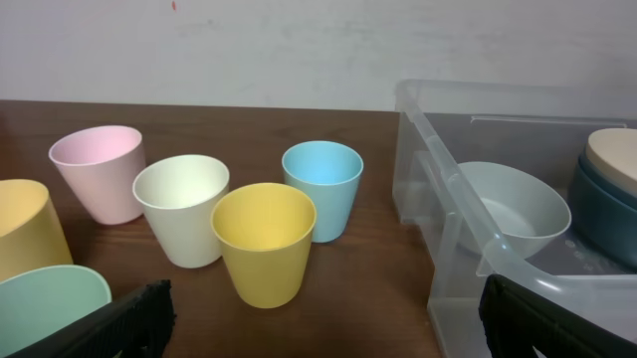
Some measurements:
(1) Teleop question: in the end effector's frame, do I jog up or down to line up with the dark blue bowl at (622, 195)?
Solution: down
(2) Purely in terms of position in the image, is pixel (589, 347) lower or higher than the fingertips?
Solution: Lower.
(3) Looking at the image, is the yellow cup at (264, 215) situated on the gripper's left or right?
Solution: left
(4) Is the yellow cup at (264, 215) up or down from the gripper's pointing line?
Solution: down
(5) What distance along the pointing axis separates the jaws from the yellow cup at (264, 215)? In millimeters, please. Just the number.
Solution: 166
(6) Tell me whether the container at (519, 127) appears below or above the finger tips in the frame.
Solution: Above.
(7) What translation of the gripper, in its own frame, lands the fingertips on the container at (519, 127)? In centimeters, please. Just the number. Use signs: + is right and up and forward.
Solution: (+22.7, -3.6, +28.7)
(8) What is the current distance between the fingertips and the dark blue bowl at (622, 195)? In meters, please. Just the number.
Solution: 0.329
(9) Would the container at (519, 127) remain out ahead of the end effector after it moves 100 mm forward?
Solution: Yep.
